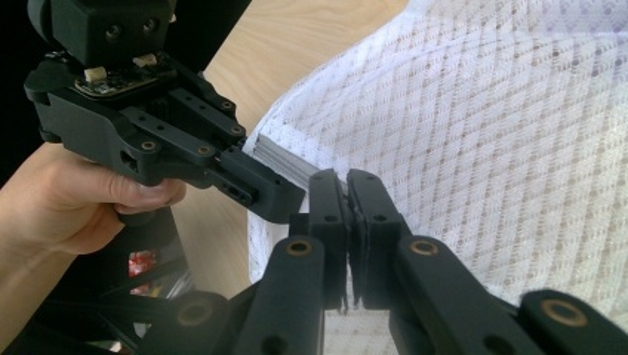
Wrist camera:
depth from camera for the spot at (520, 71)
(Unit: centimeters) Estimated at 13.5 centimeters.
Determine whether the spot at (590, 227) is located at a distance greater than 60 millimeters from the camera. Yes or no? yes
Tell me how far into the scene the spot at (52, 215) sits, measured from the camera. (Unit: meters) Roughly 0.157 meters from the viewpoint.
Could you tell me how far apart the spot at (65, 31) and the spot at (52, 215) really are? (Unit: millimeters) Estimated: 89 millimeters.
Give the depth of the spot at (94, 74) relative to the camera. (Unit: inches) I'd say 5.0 inches.
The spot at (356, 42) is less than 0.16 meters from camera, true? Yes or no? no
